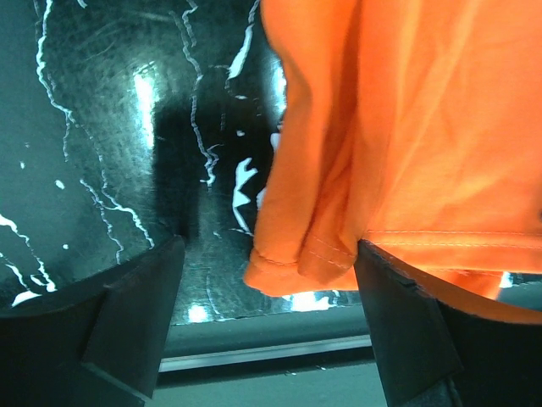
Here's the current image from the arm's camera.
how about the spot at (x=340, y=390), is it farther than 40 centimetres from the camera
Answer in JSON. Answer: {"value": false}
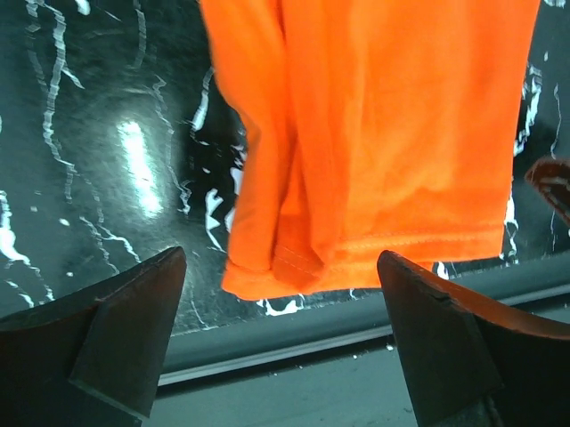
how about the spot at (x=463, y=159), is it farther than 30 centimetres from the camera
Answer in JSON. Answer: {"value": false}
